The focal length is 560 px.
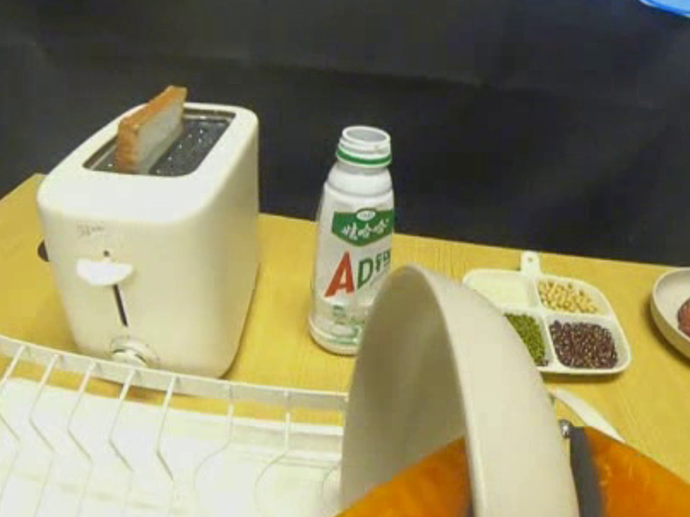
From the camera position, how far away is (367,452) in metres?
0.235

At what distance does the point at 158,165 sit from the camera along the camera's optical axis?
355mm

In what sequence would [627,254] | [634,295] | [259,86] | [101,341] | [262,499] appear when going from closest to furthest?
1. [262,499]
2. [101,341]
3. [634,295]
4. [259,86]
5. [627,254]

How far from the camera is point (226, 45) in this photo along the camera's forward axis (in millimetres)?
644

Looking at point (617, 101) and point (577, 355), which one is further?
point (617, 101)

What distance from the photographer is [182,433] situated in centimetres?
34.5

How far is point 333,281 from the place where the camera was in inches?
15.49

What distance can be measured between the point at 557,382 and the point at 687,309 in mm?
194

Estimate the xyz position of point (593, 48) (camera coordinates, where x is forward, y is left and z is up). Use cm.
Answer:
(63.8, -31.2, 32.1)

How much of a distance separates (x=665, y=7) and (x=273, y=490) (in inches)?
30.70

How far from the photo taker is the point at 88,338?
0.356 m

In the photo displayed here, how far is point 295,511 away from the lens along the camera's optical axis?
302mm

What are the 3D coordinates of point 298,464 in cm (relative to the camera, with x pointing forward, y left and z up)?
(33.2, 3.8, -14.6)

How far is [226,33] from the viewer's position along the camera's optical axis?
2.085ft

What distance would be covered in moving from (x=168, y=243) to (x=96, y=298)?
0.072m

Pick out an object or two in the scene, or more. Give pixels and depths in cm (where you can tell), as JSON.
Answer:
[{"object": "cream plate", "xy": [478, 432], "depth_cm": 10.1}, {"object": "white wire dish rack", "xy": [67, 468]}, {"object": "milk bottle", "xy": [353, 242], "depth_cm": 37.1}, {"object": "white toaster", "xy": [153, 252], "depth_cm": 31.4}]

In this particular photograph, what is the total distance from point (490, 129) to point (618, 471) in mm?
658

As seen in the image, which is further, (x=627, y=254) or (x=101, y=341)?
(x=627, y=254)
